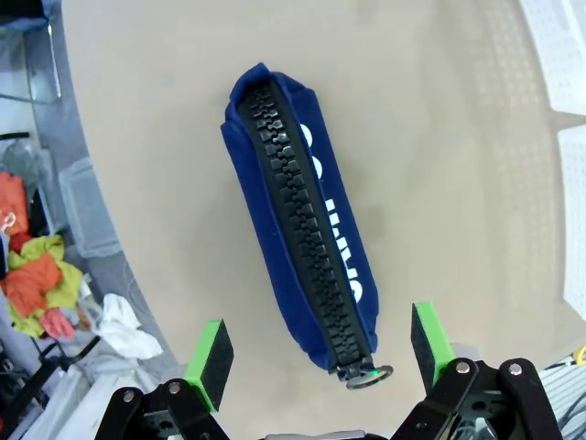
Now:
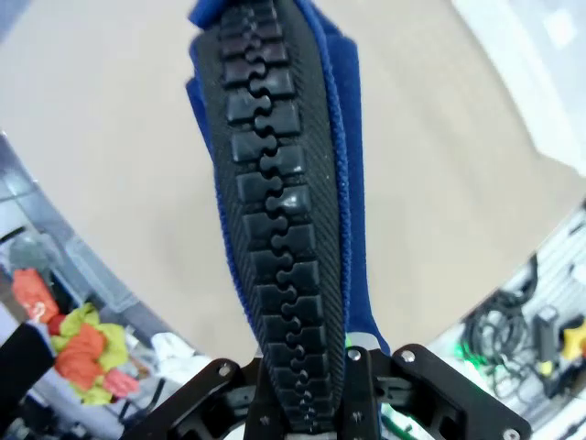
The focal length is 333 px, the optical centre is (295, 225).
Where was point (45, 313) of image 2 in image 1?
[13, 226]
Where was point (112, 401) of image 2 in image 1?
[41, 337]
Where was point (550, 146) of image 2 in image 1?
[579, 299]
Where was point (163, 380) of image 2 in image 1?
[98, 338]
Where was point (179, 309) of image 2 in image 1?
[176, 314]
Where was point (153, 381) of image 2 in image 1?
[88, 336]
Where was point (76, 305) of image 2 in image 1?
[46, 232]
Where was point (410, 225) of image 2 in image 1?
hidden
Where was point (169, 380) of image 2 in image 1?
[105, 341]
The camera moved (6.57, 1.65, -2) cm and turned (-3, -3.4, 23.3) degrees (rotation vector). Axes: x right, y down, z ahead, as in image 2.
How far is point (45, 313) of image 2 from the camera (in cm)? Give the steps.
In image 1: (13, 226)
Lens distortion: too large to triangulate
Depth ≈ 111.5 cm
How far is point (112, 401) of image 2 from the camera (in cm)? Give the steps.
In image 1: (41, 337)
Lens distortion: too large to triangulate
Depth ≈ 125.9 cm
